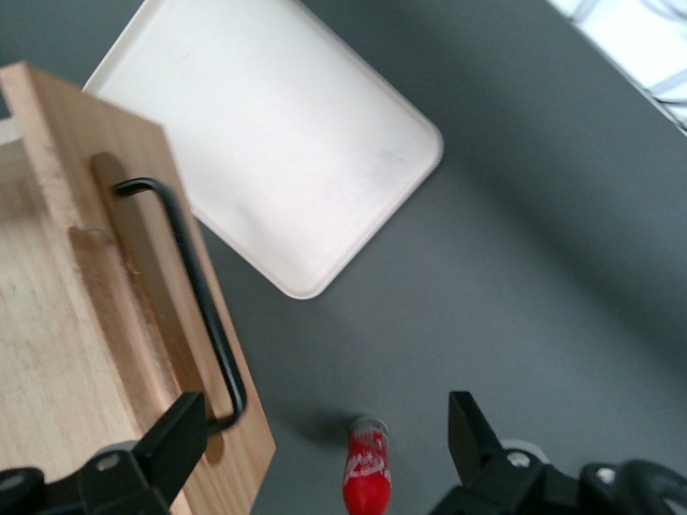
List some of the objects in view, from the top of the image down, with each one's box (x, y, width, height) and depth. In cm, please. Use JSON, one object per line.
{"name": "white plastic tray", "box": [85, 0, 357, 298], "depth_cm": 50.5}
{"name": "wooden drawer", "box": [0, 63, 275, 451], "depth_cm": 19.8}
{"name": "red soda bottle", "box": [344, 417, 48, 98], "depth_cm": 42.0}

